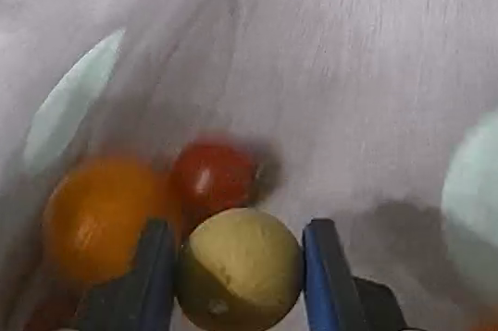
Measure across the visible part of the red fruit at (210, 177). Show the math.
Actual size ~ 3.0 cm
Opposite edges: (175, 194), (258, 156)
Size in pixels = sqrt((258 - 175)**2 + (194 - 156)**2) = 91 px
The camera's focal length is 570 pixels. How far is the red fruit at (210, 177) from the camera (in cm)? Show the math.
Distance from the camera = focal length * actual size / size in pixels = 570 * 3.0 / 91 = 18.8 cm
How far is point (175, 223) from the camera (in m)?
0.177
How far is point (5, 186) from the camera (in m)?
0.233
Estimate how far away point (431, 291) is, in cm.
15.3
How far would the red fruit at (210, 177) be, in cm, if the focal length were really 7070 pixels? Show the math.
Distance from the camera = focal length * actual size / size in pixels = 7070 * 3.0 / 91 = 233.1 cm
